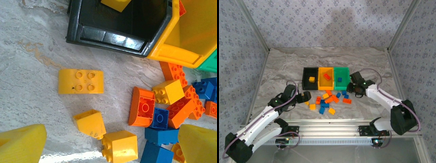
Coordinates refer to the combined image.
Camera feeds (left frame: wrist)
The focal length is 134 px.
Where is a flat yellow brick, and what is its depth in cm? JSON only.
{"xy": [80, 81], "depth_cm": 17.1}
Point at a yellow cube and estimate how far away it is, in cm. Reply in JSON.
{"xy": [120, 146], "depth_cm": 17.3}
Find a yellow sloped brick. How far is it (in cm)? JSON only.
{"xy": [89, 124], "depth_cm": 15.9}
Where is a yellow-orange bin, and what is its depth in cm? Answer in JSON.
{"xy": [176, 54], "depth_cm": 21.9}
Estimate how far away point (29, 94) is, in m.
0.162
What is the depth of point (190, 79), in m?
0.290
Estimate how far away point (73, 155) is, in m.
0.177
